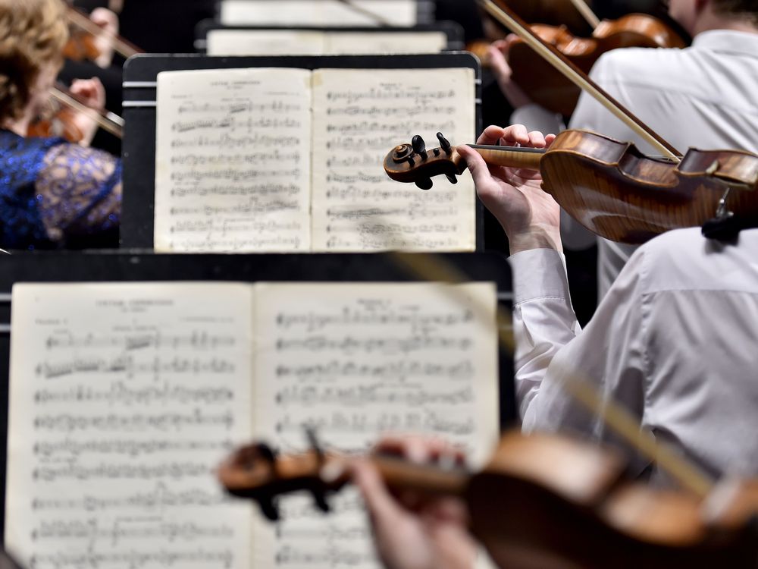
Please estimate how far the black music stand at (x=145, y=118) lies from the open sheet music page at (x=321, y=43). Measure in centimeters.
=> It's about 121 cm.
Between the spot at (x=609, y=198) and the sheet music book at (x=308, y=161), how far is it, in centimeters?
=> Around 47 cm.
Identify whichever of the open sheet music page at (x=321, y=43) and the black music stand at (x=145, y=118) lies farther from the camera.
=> The open sheet music page is the farther one.
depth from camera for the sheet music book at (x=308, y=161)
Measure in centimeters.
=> Estimated at 233 cm.
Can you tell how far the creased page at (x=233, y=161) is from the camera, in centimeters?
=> I'd say 232 cm.
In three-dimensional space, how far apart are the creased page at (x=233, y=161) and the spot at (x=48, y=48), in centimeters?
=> 76 cm
